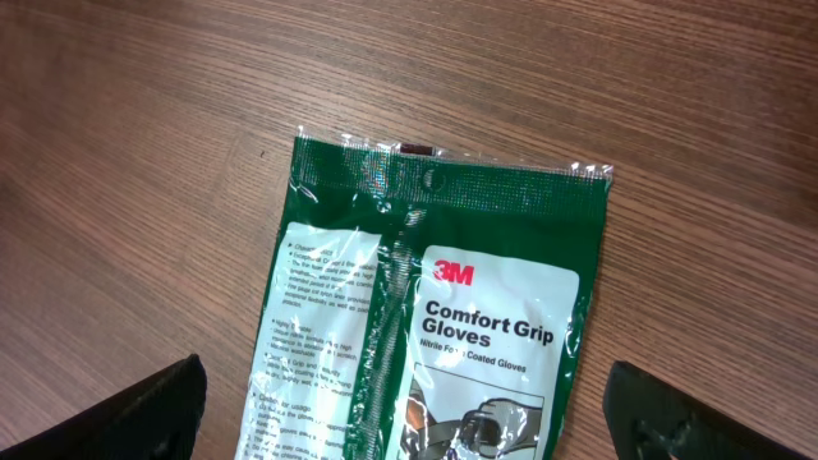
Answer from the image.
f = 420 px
[INFO] the packet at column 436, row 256 depth estimate (cm): 16.9
[INFO] the packet horizontal offset from tool tip (cm): right 1.2
